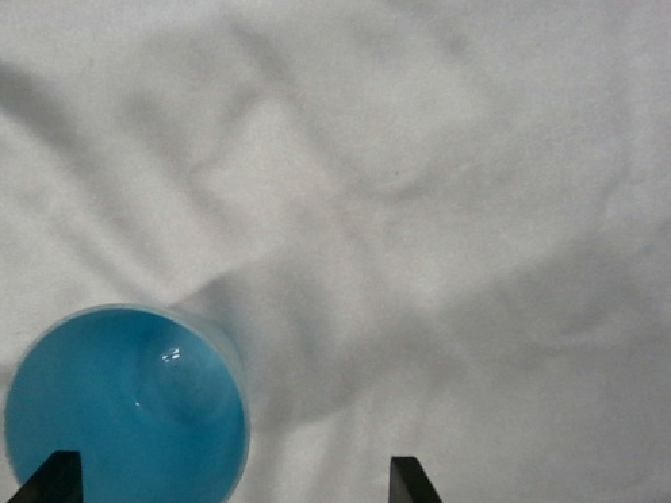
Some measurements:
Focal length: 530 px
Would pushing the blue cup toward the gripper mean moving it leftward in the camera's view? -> no
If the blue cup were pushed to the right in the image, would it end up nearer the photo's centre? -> yes
